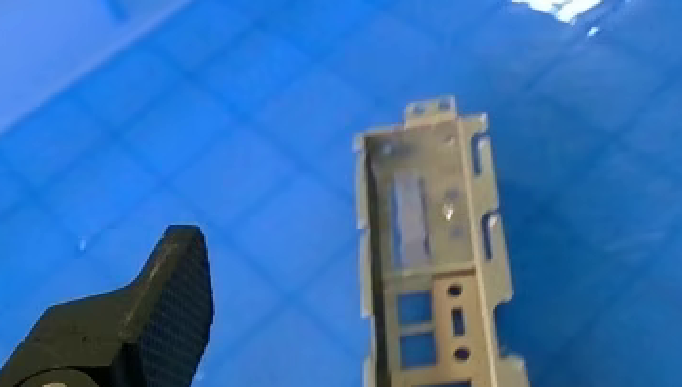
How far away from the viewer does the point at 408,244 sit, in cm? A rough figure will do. 21 centimeters or so.
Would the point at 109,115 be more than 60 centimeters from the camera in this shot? No.
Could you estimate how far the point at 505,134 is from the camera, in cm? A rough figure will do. Depth: 24 centimeters.
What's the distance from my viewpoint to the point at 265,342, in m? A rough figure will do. That's 0.21 meters.
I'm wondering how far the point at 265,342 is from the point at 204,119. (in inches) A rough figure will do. ~3 inches
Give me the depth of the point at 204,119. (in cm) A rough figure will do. About 27 centimeters.
